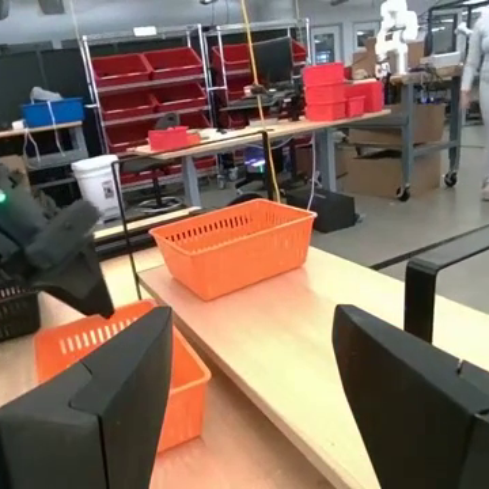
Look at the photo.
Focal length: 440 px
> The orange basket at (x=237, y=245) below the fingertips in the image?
No.
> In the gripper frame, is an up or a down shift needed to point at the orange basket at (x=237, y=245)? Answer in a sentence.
In the gripper frame, the vertical direction toward the orange basket at (x=237, y=245) is down.
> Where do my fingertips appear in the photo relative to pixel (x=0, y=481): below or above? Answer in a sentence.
In the photo, the fingertips are above pixel (x=0, y=481).
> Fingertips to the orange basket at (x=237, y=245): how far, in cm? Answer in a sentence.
The Euclidean distance from the gripper fingertips to the orange basket at (x=237, y=245) is 33 cm.
